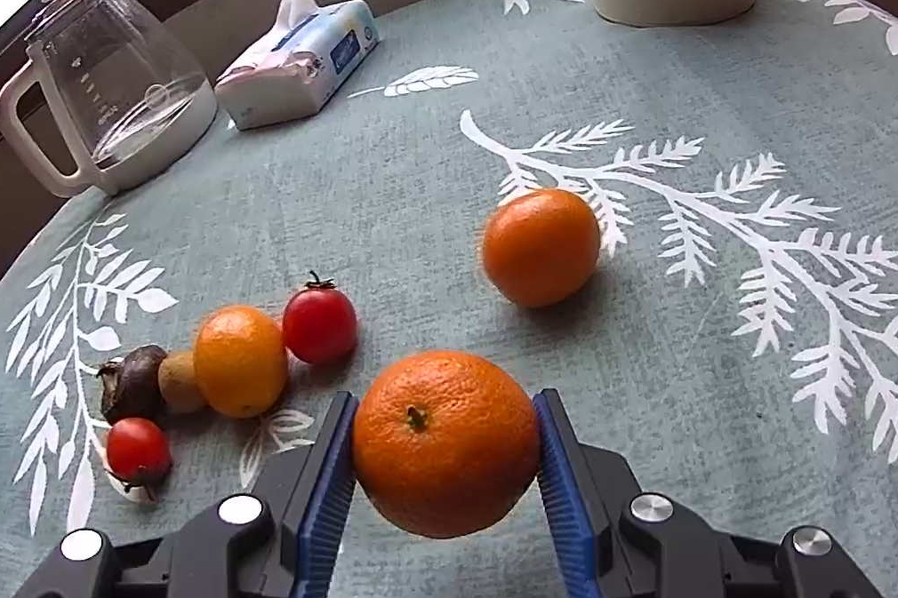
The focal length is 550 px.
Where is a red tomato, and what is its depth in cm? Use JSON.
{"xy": [319, 318], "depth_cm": 19.7}
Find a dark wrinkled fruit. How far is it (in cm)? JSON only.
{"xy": [132, 378], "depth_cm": 20.0}
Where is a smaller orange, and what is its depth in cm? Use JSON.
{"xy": [240, 359], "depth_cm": 18.5}
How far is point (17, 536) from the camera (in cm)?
18.3
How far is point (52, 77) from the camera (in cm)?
37.9
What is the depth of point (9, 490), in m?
0.21
